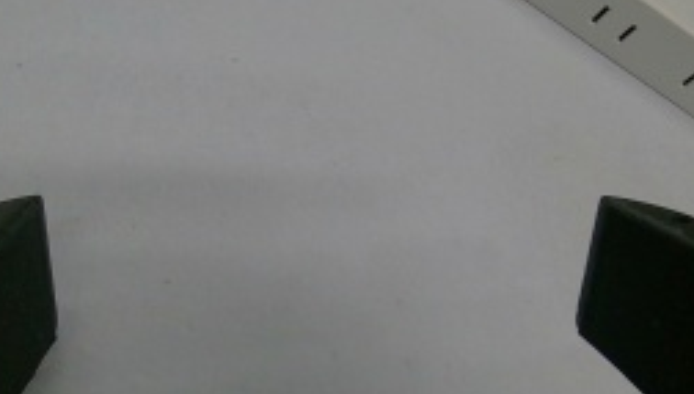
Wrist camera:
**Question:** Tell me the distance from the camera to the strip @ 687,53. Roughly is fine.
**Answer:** It's about 0.24 m away.

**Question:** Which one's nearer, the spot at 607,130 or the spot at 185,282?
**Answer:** The spot at 185,282.

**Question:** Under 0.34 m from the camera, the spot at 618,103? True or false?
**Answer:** true

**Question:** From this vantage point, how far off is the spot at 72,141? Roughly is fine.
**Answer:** 0.12 m or so.

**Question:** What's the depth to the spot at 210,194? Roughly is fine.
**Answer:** About 0.13 m from the camera.

